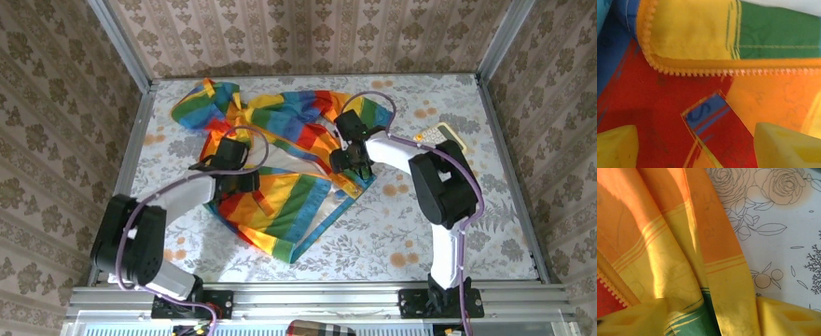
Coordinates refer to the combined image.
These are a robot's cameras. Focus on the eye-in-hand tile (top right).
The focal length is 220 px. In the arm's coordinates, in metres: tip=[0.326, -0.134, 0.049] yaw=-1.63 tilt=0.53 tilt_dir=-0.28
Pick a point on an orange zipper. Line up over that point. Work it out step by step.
Orange zipper: pixel (747, 71)
Spot straight below the gripper: (691, 122)
Offset right in the picture ≈ 0.032 m
Offset up in the picture ≈ 0.026 m
Picture right, in the arm's axes = (cos(yaw), sin(yaw)) = (cos(-1.63), sin(-1.63)) = (-0.059, -0.998)
Picture up, in the arm's axes = (-sin(yaw), cos(yaw)) = (0.998, -0.059)
Move = offset right × picture right + offset up × picture up = 0.032 × (-0.059, -0.998) + 0.026 × (0.998, -0.059) = (0.024, -0.033) m
New position = tip + move = (0.326, -0.134) + (0.024, -0.033) = (0.350, -0.167) m
Distance to move = √(0.024² + (-0.033)²) = 0.041 m
Lined up to begin with (within 0.02 m)? 0.041 ≥ 0.02, so no
